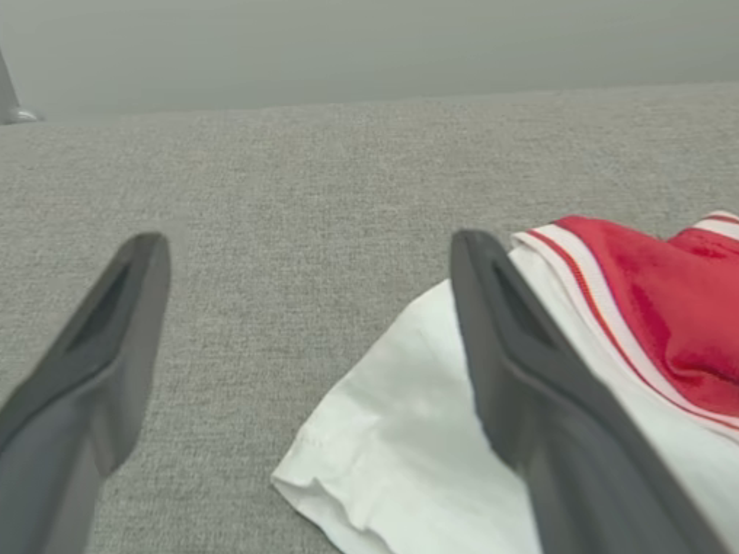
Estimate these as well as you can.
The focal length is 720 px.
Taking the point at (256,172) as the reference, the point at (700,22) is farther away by 11.1 in.
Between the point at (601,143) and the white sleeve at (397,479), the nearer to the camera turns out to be the white sleeve at (397,479).
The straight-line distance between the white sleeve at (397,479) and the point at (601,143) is 8.3 in.
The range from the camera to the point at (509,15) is 23.7 in.
